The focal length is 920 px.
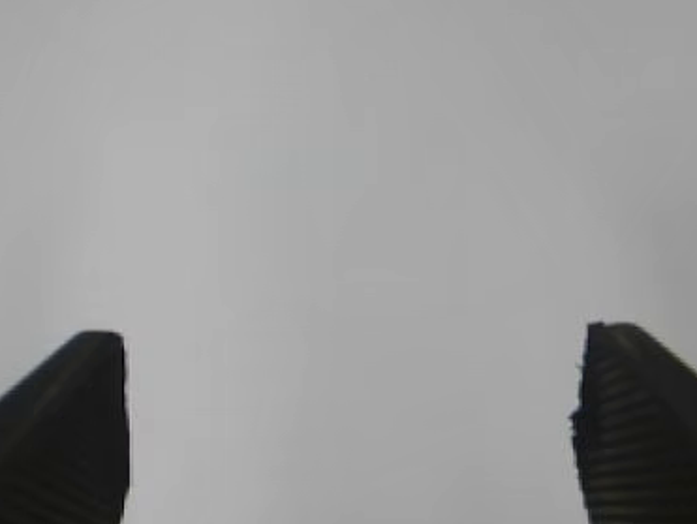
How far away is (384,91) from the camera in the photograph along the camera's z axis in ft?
1.52

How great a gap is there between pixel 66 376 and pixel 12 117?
1.230 feet

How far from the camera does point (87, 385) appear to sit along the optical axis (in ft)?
0.34

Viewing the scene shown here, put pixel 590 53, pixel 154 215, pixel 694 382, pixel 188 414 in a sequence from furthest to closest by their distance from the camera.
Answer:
pixel 590 53 > pixel 154 215 > pixel 188 414 > pixel 694 382

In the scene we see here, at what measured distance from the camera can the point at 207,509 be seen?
347 mm

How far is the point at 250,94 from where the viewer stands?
458mm

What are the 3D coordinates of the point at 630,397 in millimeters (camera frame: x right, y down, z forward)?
(31, 15, 103)

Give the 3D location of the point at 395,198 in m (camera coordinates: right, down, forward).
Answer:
(0.022, -0.030, 0.427)

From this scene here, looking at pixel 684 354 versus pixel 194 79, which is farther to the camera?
pixel 194 79

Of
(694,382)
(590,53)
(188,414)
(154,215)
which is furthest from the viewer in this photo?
(590,53)

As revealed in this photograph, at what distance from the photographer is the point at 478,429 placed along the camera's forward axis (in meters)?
0.37

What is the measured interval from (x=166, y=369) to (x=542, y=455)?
15.2 centimetres

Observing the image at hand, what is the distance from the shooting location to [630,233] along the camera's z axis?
1.377 ft

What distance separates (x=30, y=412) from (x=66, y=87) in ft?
1.28

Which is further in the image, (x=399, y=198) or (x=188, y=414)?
(x=399, y=198)

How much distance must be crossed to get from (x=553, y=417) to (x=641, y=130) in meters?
0.17

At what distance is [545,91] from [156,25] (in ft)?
0.68

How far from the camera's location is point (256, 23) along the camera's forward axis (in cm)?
48.6

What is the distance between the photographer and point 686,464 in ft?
0.29

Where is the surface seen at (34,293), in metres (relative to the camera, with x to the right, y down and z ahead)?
(-0.131, 0.013, 0.392)

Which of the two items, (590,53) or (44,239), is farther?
(590,53)

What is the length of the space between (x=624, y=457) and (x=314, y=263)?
0.30m

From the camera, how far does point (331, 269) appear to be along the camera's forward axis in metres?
0.41
